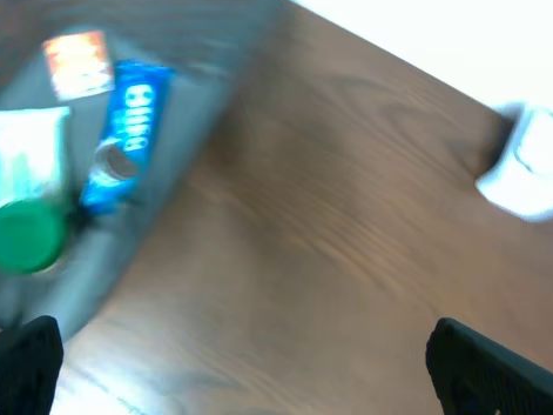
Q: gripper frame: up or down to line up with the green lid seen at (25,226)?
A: Down
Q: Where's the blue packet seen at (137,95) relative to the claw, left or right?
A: Left
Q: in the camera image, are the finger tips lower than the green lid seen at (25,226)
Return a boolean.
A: True
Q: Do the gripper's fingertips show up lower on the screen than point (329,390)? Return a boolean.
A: False
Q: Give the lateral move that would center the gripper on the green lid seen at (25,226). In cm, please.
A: Left 19.3 cm
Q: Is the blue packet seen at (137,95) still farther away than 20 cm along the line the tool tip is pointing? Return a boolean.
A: True
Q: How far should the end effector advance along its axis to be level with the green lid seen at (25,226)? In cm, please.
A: 22.4 cm
